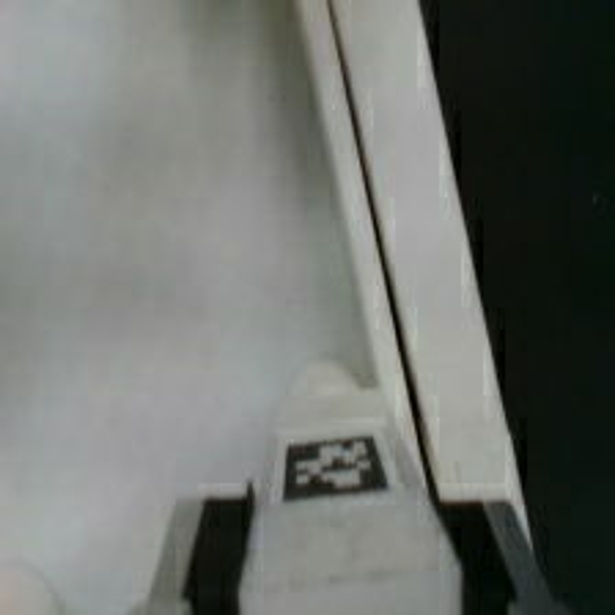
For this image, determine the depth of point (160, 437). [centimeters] The depth is 15.7 cm.
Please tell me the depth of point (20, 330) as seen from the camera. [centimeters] 15.7 cm or so.
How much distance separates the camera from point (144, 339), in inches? It's roughly 6.1 in from the lens.
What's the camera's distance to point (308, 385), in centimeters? The camera is 14.9 cm from point (308, 385).
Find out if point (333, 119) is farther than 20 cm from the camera Nope
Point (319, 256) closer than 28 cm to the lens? Yep
